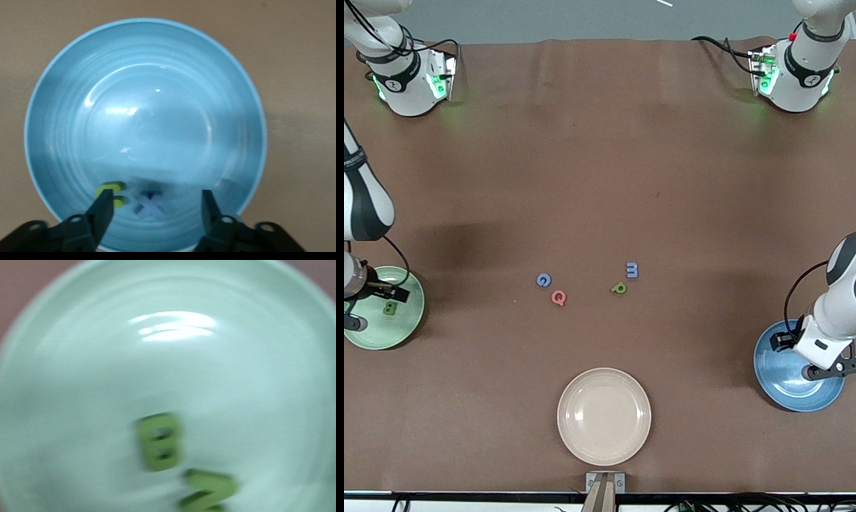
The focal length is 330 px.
How far does the plate at pixel (177, 344) lie from the point of view of this shot (cm)? Roughly is fine.
The depth is 18 cm.
Estimate depth: the surface at (286, 345). I need it in cm. Roughly is fine.
The camera is 18 cm from the surface at (286, 345).
How much distance separates the camera from the surface at (210, 291) (cm)? Roughly is fine.
Roughly 17 cm.
which one is more distant the surface at (135, 261) or the surface at (60, 500)
The surface at (60, 500) sits farther back.
what is distance of the surface at (230, 355) to the camera
I need it in cm. Roughly is fine.
The surface at (230, 355) sits about 18 cm away.
what's the real distance the plate at pixel (177, 344) to the surface at (135, 261)
I need it in cm. Roughly is fine.
~5 cm
At what distance from the camera does the surface at (179, 369) appear (cm)? Roughly is fine.
Approximately 18 cm.
